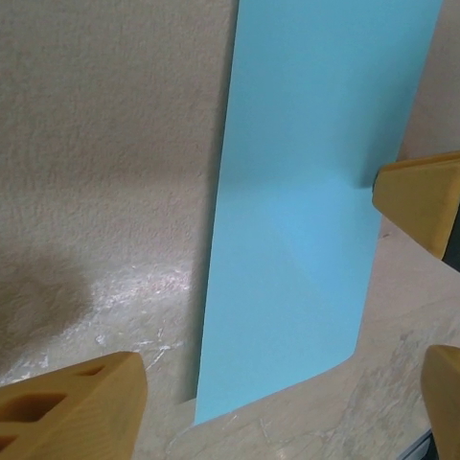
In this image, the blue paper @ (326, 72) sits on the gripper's right.
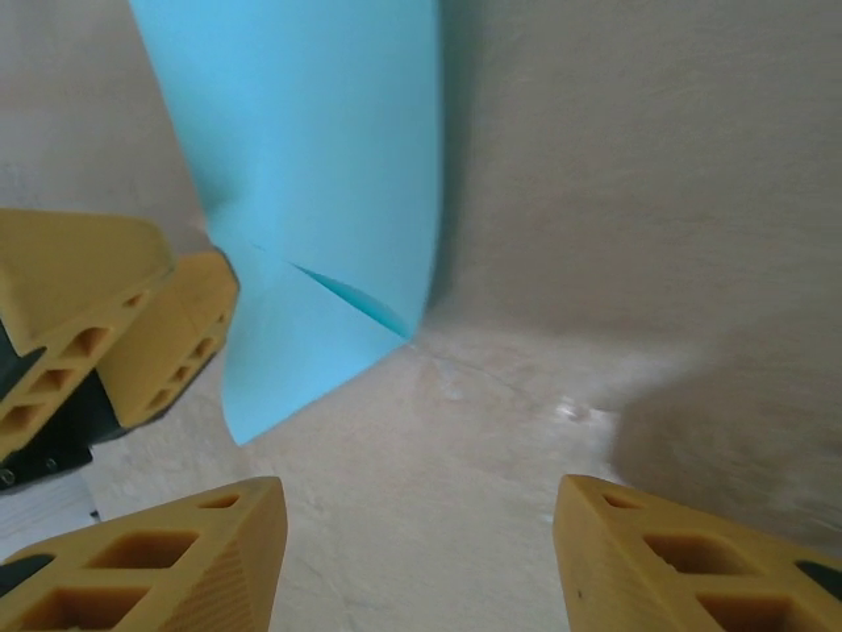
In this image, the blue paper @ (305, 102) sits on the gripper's left.
